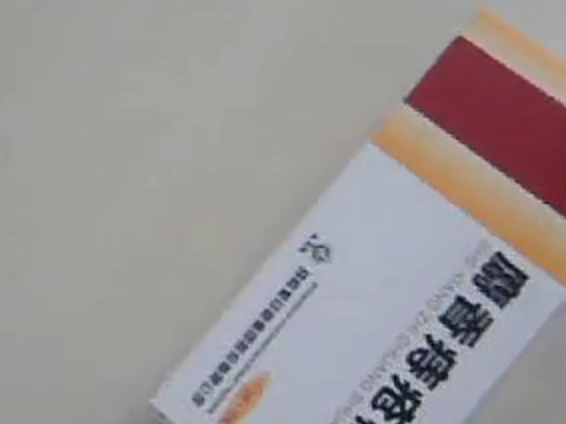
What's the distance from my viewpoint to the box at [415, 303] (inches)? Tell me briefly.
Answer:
In this image, the depth of the box at [415, 303] is roughly 8.9 in.
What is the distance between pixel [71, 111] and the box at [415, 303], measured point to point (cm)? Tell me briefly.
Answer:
Between pixel [71, 111] and the box at [415, 303], the distance is 13.0 cm.
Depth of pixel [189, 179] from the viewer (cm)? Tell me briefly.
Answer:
Along the camera's viewing axis, pixel [189, 179] is 28.3 cm out.
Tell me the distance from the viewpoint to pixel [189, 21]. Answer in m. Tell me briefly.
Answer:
Measured from the camera, pixel [189, 21] is 0.297 m away.
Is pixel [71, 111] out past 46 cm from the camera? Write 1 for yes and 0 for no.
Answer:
0
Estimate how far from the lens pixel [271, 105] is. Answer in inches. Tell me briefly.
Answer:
Along the camera's viewing axis, pixel [271, 105] is 11.1 in out.
